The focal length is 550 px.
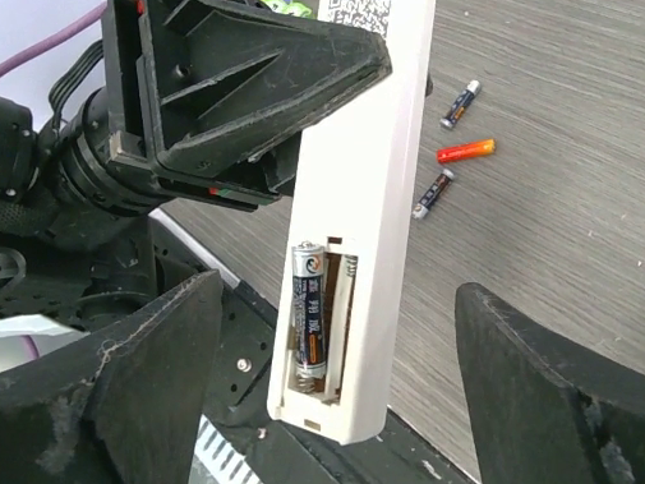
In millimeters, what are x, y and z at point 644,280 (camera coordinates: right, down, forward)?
(200, 24, 333)

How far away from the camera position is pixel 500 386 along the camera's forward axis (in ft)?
0.350

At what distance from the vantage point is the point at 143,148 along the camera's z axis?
196 mm

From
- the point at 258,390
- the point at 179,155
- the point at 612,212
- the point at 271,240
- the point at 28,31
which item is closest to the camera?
the point at 179,155

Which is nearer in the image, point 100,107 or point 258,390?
point 100,107

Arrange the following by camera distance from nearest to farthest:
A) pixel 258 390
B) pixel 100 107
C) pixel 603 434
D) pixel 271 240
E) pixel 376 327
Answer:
pixel 603 434
pixel 376 327
pixel 100 107
pixel 258 390
pixel 271 240

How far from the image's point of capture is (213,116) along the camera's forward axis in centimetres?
19.7

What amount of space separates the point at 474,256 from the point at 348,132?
0.792 ft

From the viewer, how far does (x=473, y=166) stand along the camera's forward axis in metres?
0.405

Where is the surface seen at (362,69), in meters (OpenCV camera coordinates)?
(0.012, -0.050, 0.159)

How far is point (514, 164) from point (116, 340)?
34.8cm

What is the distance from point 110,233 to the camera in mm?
284

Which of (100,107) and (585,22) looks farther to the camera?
(585,22)

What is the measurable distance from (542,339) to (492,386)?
0.059ft

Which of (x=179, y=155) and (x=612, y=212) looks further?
(x=612, y=212)

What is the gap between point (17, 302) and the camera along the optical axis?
307 millimetres

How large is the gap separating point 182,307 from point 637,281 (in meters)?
0.312

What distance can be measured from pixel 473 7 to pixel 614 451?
44.6 centimetres

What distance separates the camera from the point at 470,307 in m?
0.130

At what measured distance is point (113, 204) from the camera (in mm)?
257

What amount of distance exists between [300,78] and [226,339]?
1.032ft

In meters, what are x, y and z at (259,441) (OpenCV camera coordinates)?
(-0.046, 0.149, 0.417)

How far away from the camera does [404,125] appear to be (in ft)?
0.548
